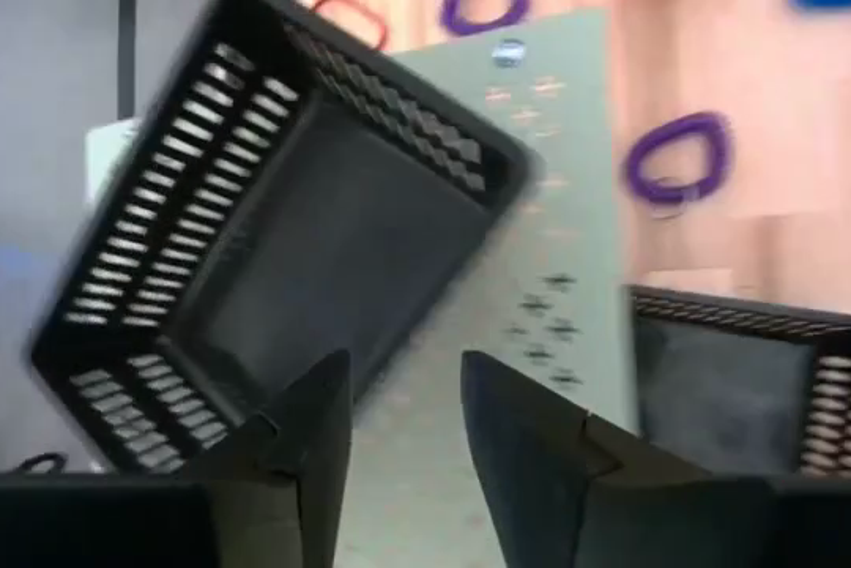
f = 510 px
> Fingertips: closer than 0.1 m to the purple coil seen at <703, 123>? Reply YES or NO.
NO
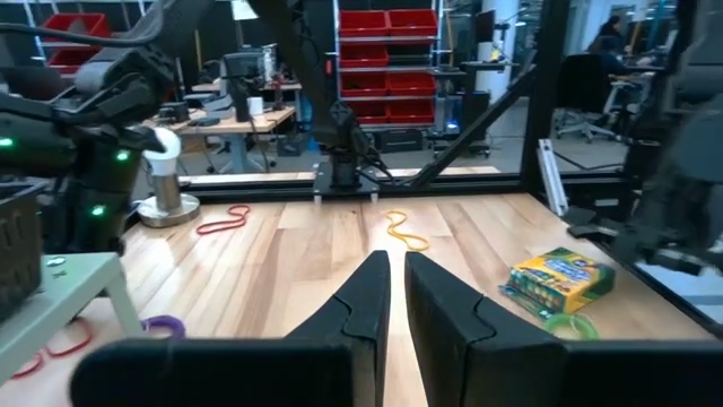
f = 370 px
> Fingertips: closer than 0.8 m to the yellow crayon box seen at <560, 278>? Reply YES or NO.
YES
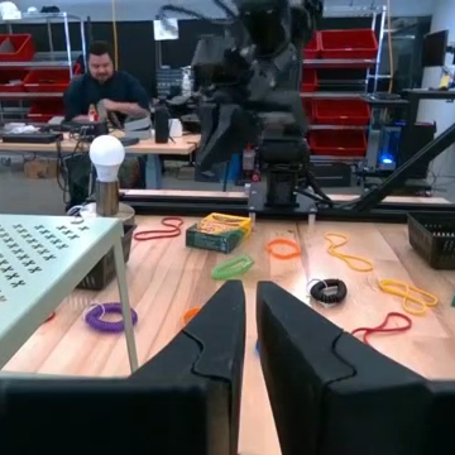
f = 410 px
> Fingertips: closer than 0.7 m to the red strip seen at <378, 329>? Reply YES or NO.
YES
